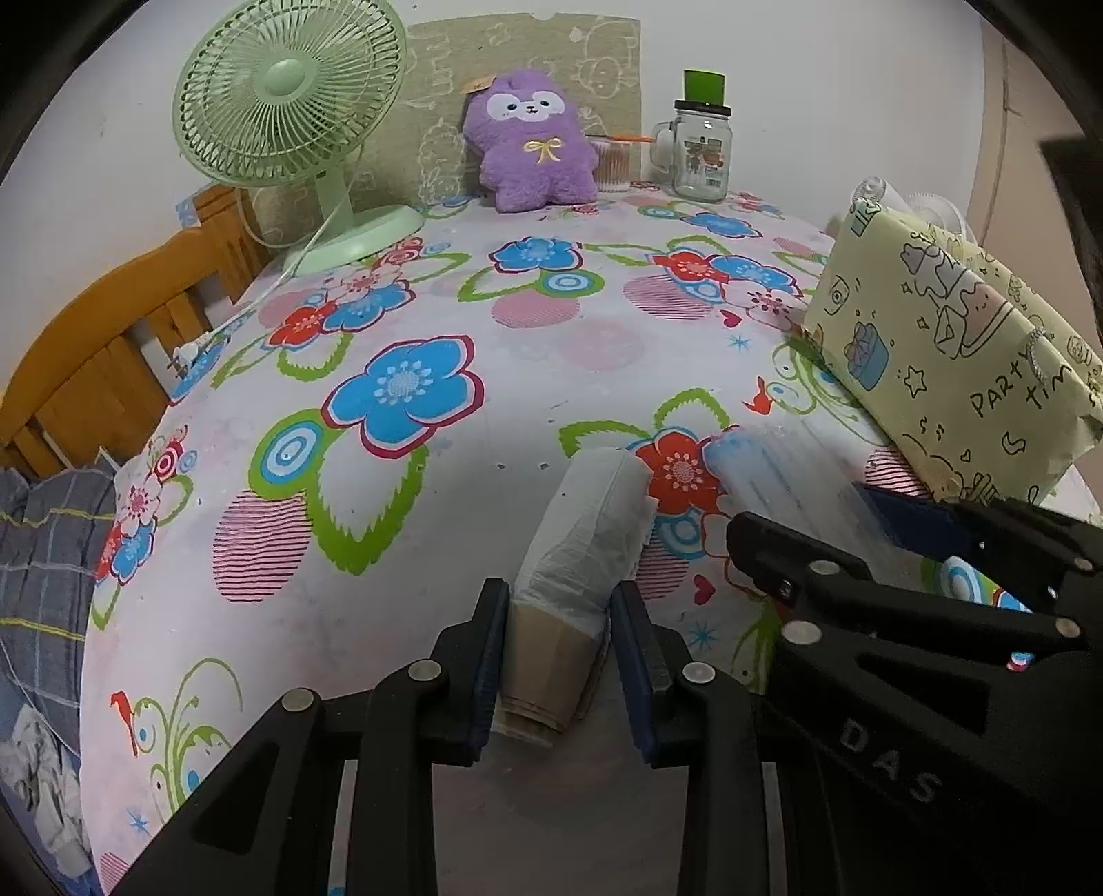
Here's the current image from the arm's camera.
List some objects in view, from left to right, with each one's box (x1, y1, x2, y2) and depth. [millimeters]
- purple plush toy: [463, 70, 598, 212]; 354 mm
- white cloth: [512, 448, 657, 639]; 121 mm
- cotton swab container: [589, 137, 634, 192]; 439 mm
- glass mason jar mug: [650, 100, 733, 201]; 367 mm

